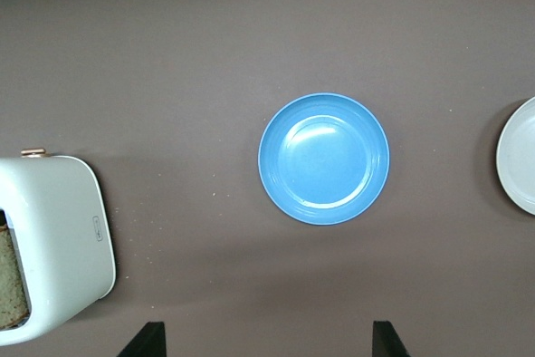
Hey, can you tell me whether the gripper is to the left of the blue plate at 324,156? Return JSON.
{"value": true}

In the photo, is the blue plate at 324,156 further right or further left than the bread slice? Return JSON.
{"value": "right"}

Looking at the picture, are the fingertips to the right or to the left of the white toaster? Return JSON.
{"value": "right"}

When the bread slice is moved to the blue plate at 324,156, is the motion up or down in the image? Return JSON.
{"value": "up"}

